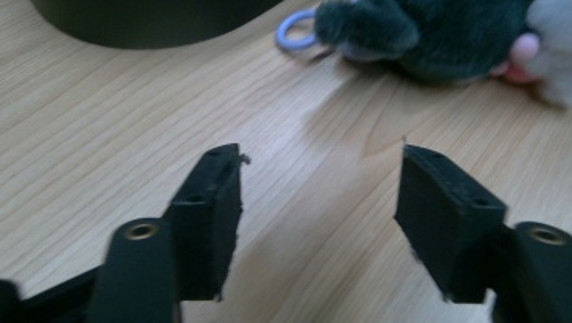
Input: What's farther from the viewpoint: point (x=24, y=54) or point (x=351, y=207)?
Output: My answer is point (x=24, y=54).
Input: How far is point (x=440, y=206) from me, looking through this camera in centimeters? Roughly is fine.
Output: I'd say 8 centimetres.
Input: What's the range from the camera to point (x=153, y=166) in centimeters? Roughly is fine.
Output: The camera is 14 centimetres from point (x=153, y=166).
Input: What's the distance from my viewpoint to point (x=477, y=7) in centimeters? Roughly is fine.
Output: Approximately 13 centimetres.
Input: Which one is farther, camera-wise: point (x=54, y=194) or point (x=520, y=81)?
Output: It would be point (x=520, y=81).
